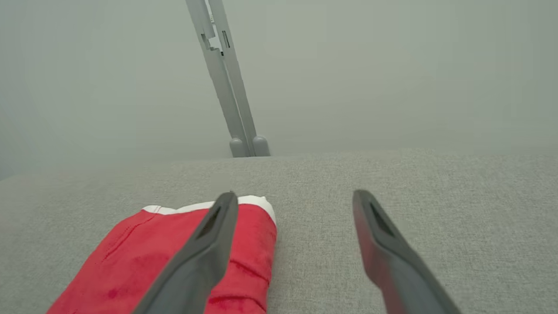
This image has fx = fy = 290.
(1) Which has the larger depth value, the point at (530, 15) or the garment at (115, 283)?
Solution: the point at (530, 15)
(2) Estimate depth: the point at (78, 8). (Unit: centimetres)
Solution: approximately 68.7 centimetres
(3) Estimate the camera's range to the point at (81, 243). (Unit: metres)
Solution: approximately 0.334 metres
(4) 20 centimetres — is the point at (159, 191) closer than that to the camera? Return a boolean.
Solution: false
